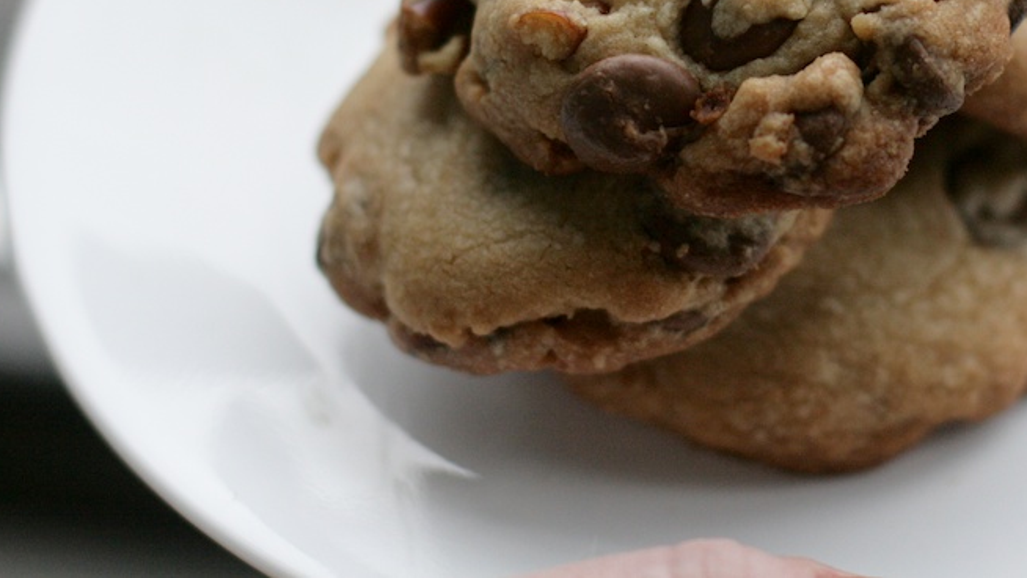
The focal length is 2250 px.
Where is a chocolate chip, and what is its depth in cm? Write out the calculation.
Pixel: (627, 110)
Edges: (567, 145), (691, 76)
Size in pixels = sqrt((691 - 567)^2 + (145 - 76)^2) = 142 px
Actual size ≈ 1.3 cm
Distance = focal length * actual size / size in pixels = 2250 * 1.3 / 142 = 20.6 cm
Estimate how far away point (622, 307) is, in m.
0.224
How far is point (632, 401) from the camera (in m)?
0.245
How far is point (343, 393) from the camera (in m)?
0.249
